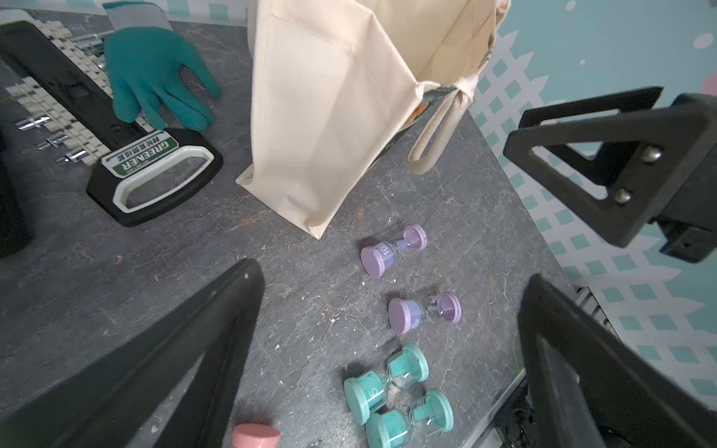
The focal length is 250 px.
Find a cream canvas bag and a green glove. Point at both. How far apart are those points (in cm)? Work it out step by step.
Cream canvas bag: at (354, 64), depth ≈ 16.5 cm
Green glove: at (148, 53), depth ≈ 30.0 cm
Difference in the image plane ≈ 26.6 cm
Depth difference = 30.0 - 16.5 = 13.5 cm
Straight-line distance = √(difference in the image plane² + depth difference²) = √(26.6² + 13.5²) = 29.8 cm
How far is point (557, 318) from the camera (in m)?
0.07
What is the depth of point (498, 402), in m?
0.39
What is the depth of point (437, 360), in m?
0.38
